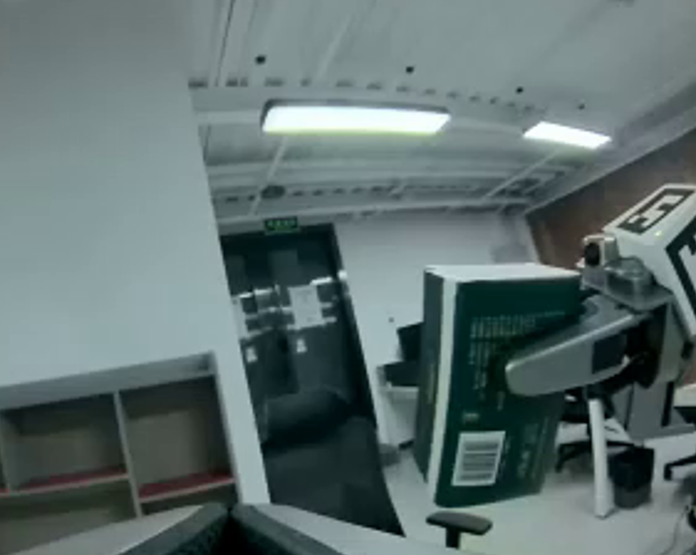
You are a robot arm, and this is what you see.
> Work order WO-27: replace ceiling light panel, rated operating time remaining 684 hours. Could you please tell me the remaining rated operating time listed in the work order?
684 hours
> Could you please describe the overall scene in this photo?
This is a tilted view of an indoor room that looks like an office or lab, with a pale ceiling and bright rectangular lights. A robotic gripper on the right is by a boxy, book-like item with a barcode, and a dark door stands in the background. Open shelving compartments are visible at the lower left.
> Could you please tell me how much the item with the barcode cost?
I'm sorry, but its price can't be told from the photo.
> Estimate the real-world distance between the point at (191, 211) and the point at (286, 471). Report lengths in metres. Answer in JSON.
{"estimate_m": 1.02}
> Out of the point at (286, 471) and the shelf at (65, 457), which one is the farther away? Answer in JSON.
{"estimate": "point at (286, 471)"}
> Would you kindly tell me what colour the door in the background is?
The door is a dark, nearly black colour.
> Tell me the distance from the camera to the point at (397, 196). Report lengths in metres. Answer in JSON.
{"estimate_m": 4.53}
